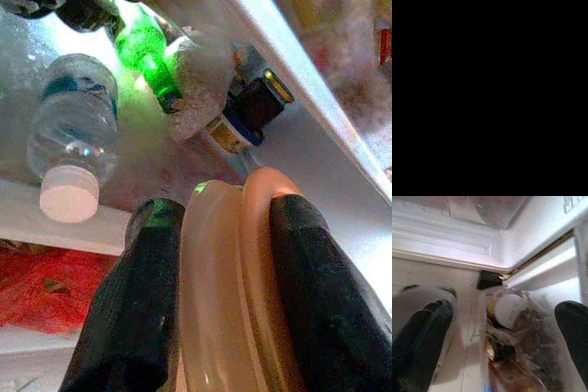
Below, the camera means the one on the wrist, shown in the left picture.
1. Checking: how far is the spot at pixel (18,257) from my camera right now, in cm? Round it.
33 centimetres
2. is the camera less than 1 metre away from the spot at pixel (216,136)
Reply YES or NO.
YES
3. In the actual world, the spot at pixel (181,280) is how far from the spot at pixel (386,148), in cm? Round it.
20 centimetres
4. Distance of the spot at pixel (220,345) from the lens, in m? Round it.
0.06 metres
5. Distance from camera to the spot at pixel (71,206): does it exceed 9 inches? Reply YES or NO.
NO
